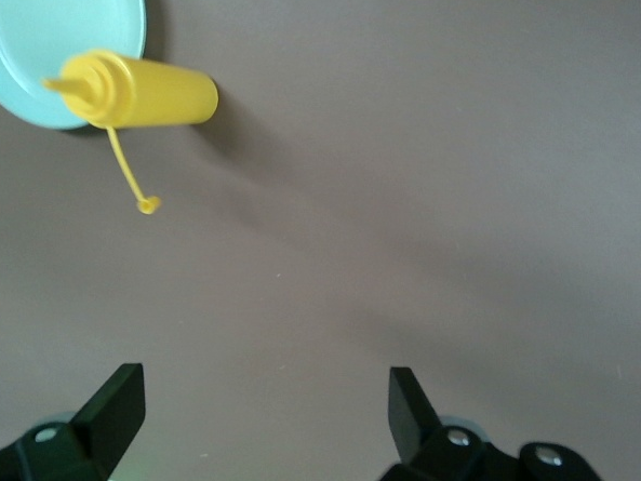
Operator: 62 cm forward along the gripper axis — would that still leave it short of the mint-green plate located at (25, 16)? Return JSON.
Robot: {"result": false}
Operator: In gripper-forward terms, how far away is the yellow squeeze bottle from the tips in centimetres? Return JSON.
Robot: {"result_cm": 10.0}
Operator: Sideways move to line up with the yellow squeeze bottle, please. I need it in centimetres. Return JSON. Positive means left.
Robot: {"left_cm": 9.8}
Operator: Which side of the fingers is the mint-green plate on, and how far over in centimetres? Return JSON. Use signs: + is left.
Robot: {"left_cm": 24.7}
